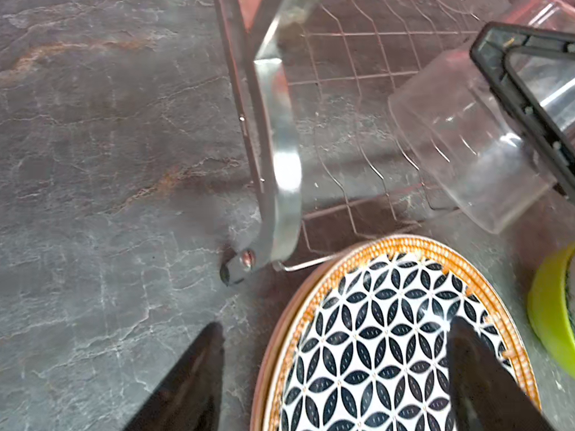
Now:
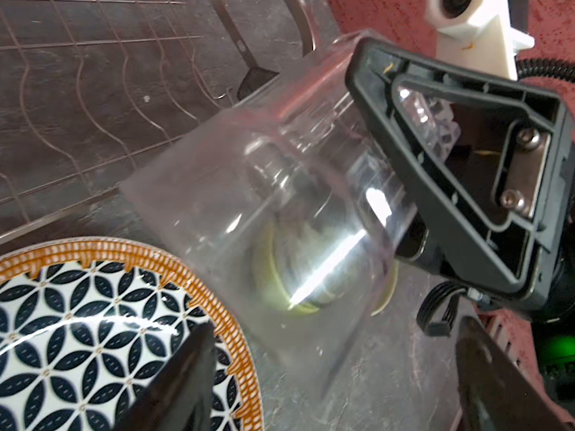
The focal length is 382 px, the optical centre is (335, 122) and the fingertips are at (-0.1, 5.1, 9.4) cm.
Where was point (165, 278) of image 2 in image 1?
[470, 290]
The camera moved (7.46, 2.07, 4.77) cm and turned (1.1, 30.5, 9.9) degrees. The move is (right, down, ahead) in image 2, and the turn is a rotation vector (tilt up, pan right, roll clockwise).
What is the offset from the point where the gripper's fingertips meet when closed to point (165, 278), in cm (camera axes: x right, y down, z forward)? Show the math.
Same point in image 1: (470, 290)
Lens distortion: small
Corrected for the turn = (470, 290) rotated by (-1.1, -30.5, -9.9) degrees = (288, 282)
Parallax in x = 288 - 165 = 123 px
Pixels from centre = 288 - 335 = -47 px
Depth = (focal length × move right - pixels from centre × move ahead) / parallax = (382 × 7.46 - (-47) × 4.77) / 123 = (2849.72 - (-224.19)) / 123 = 3073.91 / 123 = 25.0 cm
Right of the camera ≈ -11.2 cm
Down from the camera ≈ 9.6 cm
From the fingertips = (right, down, depth) - fingertips = (-11.2, 9.6, 25.0) - (-0.1, 5.1, 9.4) = (-11.1, 4.5, 15.6) cm
Between the fingers? no
